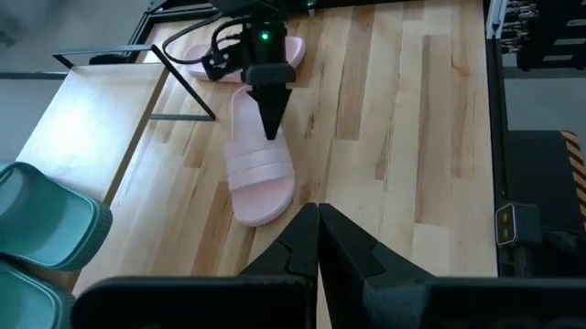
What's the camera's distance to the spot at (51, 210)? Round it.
33 cm, roughly.
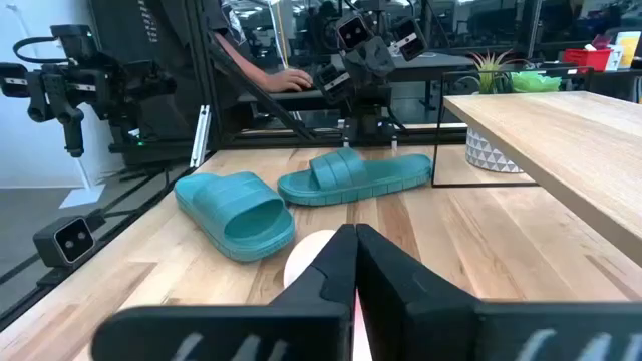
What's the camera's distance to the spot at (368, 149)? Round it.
73 cm, roughly.
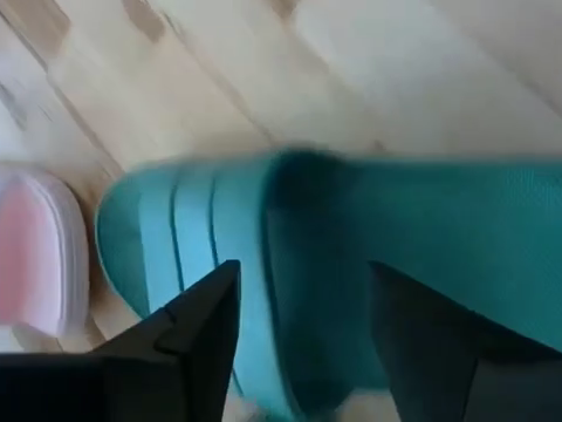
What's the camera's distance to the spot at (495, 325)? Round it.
7 cm, roughly.
